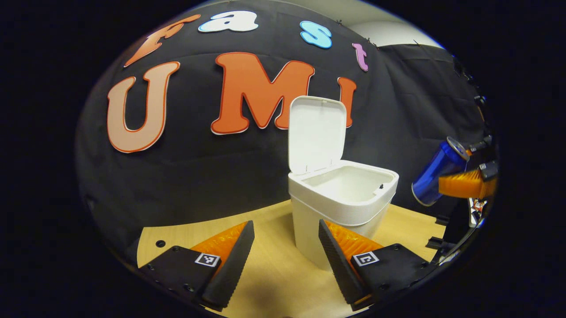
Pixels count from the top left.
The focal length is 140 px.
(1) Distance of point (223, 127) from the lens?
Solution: Approx. 0.357 m
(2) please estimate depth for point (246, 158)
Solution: Approx. 0.439 m
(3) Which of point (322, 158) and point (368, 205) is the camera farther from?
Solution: Point (322, 158)
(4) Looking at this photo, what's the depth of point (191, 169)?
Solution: Approx. 0.348 m
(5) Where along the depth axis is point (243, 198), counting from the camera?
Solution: Approx. 0.477 m
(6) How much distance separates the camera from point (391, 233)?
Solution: Approx. 0.336 m
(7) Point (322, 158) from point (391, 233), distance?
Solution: Approx. 0.425 m
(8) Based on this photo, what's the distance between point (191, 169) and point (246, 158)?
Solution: Approx. 0.177 m
